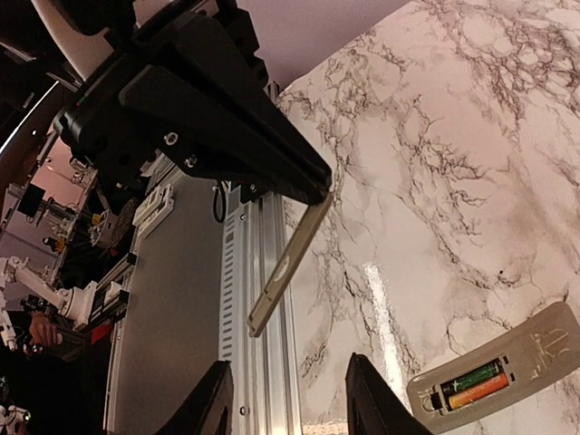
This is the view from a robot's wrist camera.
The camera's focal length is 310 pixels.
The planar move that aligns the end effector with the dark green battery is 13.6 cm to the right and 7.3 cm down.
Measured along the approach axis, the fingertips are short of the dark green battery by 3.3 cm.
